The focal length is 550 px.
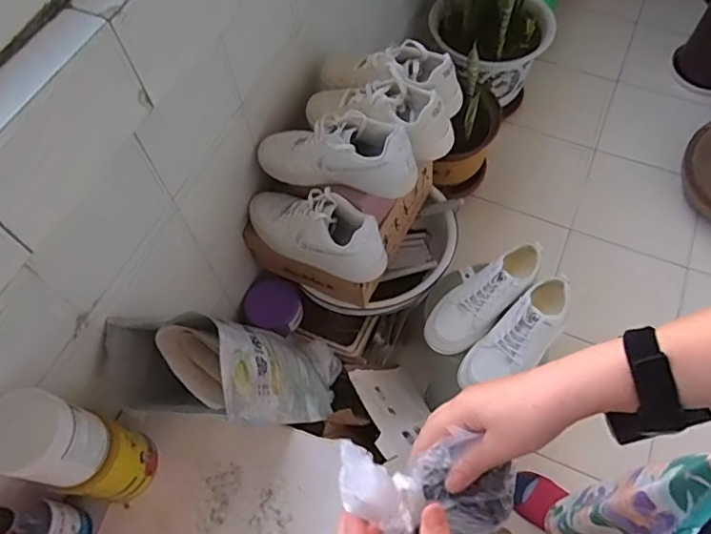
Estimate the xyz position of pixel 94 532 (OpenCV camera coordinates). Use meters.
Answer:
(-0.363, 0.370, 0.768)

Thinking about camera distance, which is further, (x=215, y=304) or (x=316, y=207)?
(x=215, y=304)

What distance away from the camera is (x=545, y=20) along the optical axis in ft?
5.227

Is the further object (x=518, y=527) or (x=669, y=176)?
(x=669, y=176)

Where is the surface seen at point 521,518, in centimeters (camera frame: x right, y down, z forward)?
(34.5, 52.1, 114.3)

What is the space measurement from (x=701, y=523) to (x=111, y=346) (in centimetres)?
70.2

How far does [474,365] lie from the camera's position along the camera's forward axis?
102.6 cm

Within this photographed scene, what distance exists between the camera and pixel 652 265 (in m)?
1.461

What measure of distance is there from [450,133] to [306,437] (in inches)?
21.54

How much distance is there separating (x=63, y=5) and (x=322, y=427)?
68.2cm

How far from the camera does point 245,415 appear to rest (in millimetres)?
700

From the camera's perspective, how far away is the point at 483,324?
1043mm

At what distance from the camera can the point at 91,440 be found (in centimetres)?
64.3

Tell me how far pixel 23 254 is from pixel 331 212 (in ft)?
1.616

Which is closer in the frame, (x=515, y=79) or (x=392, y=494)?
(x=392, y=494)

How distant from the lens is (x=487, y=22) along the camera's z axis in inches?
59.25

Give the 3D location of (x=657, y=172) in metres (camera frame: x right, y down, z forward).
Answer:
(0.924, -0.290, 1.689)

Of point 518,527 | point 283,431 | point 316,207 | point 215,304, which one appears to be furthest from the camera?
point 518,527

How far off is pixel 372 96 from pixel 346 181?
14.4 centimetres

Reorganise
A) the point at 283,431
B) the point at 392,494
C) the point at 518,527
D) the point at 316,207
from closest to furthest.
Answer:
the point at 392,494, the point at 283,431, the point at 316,207, the point at 518,527

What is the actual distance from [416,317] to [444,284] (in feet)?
0.735

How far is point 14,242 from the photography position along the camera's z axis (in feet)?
1.634

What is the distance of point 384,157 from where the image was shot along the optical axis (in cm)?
82.8
